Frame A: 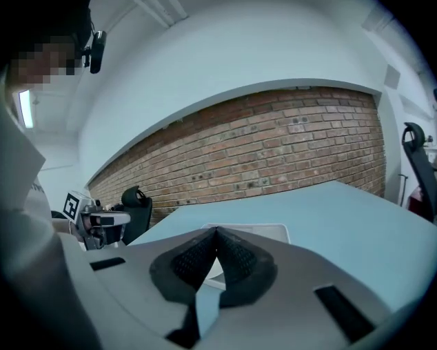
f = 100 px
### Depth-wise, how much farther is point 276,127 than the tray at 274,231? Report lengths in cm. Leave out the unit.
30.4

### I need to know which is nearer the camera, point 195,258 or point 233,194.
point 195,258

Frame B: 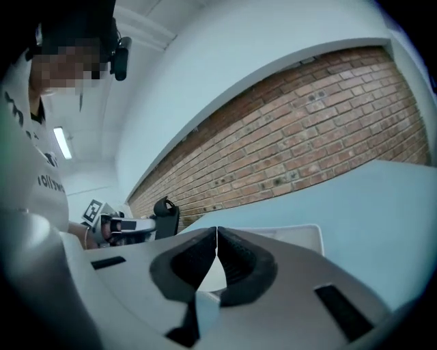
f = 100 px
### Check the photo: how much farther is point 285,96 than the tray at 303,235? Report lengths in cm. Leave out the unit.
26.2

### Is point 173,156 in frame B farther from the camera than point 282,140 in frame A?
Yep.

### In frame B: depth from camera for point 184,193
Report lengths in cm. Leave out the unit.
100.2

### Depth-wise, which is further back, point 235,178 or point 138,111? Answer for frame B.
point 138,111

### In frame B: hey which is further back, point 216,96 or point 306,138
point 216,96

